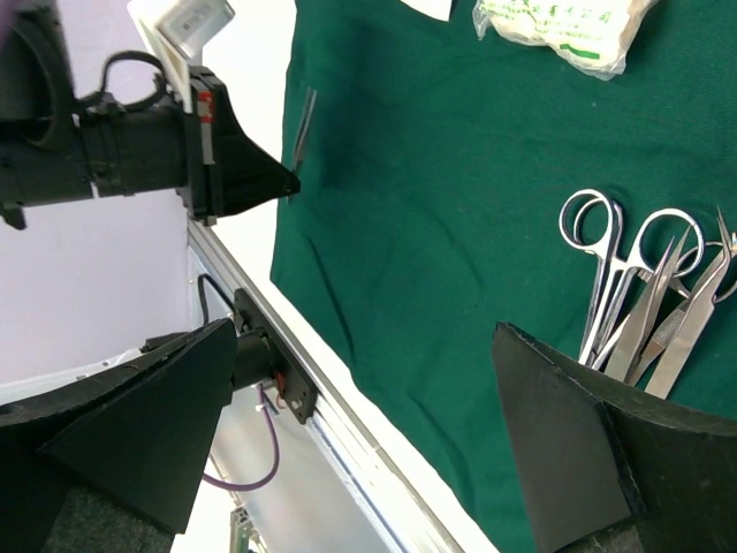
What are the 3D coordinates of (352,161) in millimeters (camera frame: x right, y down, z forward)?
(-20, -91, 368)

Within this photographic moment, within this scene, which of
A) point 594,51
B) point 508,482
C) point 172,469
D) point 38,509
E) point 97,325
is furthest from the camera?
point 97,325

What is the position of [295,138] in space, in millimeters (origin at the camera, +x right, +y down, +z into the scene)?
(-77, -128, 427)

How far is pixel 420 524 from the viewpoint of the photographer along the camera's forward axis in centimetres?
41.4

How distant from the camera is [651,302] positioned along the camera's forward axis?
7.96 inches

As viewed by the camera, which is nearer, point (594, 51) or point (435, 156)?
point (594, 51)

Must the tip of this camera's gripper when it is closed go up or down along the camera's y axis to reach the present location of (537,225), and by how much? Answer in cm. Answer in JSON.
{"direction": "up", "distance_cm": 4.6}

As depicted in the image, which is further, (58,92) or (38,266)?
(38,266)

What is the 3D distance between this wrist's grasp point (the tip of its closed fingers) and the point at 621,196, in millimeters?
149

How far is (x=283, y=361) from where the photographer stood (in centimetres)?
54.5

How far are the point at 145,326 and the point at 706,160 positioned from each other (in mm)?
851

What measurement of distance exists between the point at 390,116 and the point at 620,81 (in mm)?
158

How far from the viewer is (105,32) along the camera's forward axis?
0.527 metres

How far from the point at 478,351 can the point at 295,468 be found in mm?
418

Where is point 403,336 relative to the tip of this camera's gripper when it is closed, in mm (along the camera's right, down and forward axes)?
(26, 32, 218)

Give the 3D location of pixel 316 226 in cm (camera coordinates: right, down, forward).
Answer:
(-5.8, -4.6, 43.2)

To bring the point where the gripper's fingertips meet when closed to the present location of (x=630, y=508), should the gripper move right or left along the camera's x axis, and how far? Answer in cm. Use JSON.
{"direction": "right", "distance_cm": 4.3}

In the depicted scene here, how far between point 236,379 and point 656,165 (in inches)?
18.69

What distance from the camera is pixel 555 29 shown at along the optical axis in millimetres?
201

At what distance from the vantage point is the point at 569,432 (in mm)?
89

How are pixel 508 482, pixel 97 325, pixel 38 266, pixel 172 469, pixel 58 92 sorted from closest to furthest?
pixel 172 469 < pixel 58 92 < pixel 508 482 < pixel 38 266 < pixel 97 325

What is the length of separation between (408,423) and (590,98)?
0.285m

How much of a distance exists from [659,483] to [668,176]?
7.04 inches

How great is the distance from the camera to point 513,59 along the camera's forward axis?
242 millimetres

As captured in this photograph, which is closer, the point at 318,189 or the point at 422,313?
the point at 422,313

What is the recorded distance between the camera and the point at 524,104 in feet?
0.794

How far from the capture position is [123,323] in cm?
77.9
